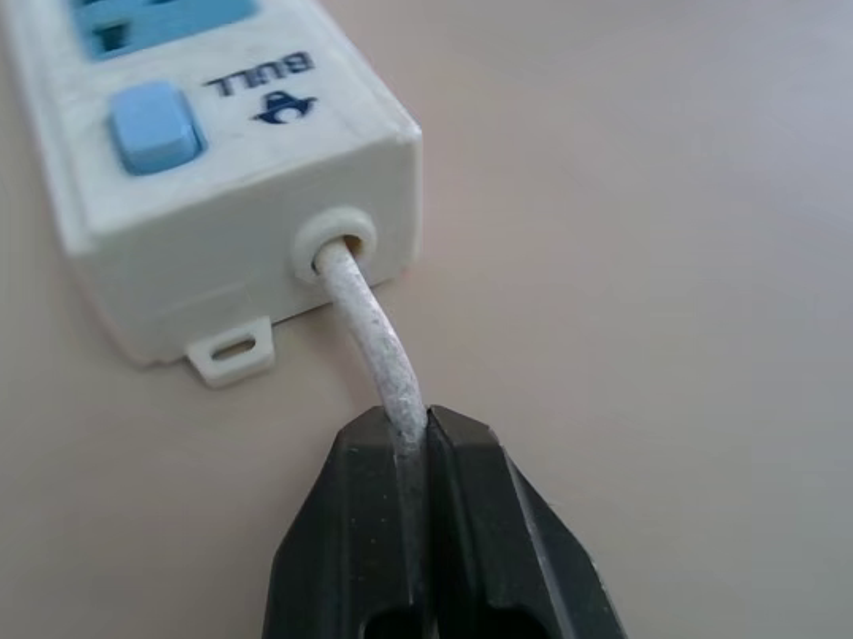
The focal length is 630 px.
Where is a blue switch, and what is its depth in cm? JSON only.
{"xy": [151, 127], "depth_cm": 9.9}
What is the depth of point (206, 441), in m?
0.112
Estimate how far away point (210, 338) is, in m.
0.114
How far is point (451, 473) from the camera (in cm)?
7.4
